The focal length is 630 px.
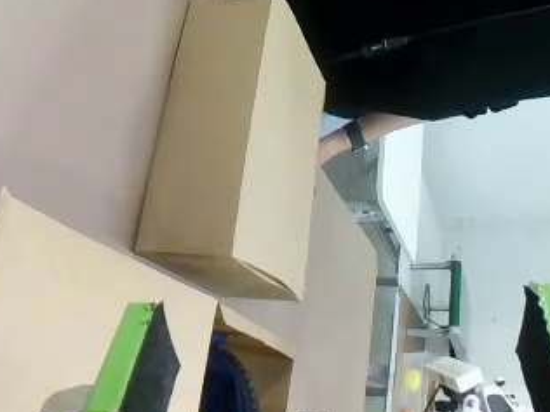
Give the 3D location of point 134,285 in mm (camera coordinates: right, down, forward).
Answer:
(-84, 48, 369)

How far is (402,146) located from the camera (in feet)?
5.450

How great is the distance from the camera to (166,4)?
20.13 inches

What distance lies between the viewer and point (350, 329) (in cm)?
109.0

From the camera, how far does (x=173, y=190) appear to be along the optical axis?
486 mm

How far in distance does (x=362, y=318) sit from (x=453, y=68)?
0.536 m

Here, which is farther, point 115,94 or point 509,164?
point 509,164

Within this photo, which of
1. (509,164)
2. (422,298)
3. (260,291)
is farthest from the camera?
(509,164)

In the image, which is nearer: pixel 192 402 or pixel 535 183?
pixel 192 402

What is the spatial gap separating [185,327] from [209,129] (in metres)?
0.162

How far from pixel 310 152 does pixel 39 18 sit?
307mm

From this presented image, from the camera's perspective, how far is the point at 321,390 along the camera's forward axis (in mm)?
944

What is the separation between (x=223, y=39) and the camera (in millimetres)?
514

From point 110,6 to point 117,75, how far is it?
5.2 centimetres

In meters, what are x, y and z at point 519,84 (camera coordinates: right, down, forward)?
(0.343, -0.168, 0.827)

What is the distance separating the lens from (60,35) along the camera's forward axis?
39.3 centimetres

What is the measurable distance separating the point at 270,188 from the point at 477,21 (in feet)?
1.427

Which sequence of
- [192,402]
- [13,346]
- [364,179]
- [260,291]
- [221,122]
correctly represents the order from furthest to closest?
1. [364,179]
2. [260,291]
3. [221,122]
4. [192,402]
5. [13,346]

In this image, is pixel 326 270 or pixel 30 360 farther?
pixel 326 270

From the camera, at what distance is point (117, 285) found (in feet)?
1.165

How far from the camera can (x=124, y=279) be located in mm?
361

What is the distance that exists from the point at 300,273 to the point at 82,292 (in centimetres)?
28.6

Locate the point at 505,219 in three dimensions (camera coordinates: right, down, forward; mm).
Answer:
(1696, 124, 4448)
